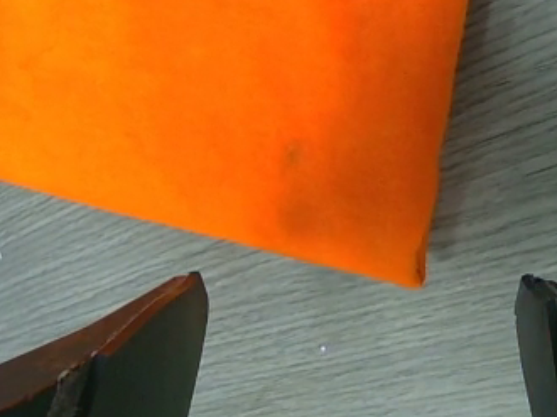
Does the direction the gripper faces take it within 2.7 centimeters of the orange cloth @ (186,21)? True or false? false
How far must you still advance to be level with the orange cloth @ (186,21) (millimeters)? 65
